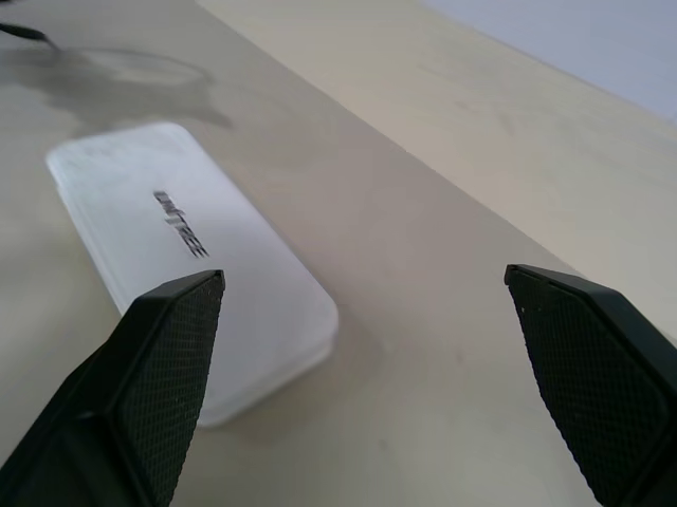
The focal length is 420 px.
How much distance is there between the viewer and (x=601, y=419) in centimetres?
6.7

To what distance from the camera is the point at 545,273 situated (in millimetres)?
89

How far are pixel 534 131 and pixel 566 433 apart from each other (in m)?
0.43

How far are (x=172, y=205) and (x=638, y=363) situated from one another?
0.746 ft

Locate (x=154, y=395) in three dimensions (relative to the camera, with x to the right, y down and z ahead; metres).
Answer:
(-0.027, 0.022, 0.064)

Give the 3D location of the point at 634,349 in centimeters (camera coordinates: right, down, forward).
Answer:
(4.5, 1.4, 6.2)

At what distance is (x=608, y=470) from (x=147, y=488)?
72 millimetres

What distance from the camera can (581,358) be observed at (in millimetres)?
72

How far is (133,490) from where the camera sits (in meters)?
0.06

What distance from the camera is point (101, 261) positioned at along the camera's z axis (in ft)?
0.69

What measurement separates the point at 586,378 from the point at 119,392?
74mm

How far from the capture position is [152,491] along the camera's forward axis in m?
0.06

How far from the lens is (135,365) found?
60 millimetres

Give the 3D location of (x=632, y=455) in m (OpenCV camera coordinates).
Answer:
(0.044, 0.030, 0.061)

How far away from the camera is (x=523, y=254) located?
11.50 inches

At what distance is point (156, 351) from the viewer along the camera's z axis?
6.5 centimetres

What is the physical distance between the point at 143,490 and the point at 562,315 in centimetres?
7.7

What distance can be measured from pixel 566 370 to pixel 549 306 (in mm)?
13
